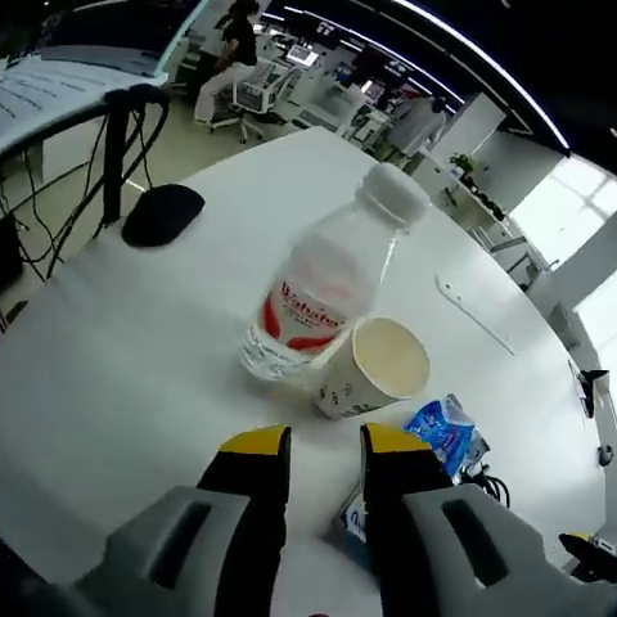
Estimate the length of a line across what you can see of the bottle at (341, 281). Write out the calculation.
True span ≈ 4.8 cm
Edge pixels: (292, 251), (373, 301)
Span in the image = sqrt((373 - 292)^2 + (301 - 251)^2) = 95 px
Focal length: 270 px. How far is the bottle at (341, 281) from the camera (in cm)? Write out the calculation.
Depth = focal length * true span / span in the image = 270 * 4.8 / 95 = 13.6 cm
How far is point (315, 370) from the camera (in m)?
0.245
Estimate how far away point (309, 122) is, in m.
2.020
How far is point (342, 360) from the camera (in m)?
0.182
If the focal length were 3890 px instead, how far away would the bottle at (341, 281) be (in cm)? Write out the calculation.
Depth = focal length * true span / span in the image = 3890 * 4.8 / 95 = 196.5 cm
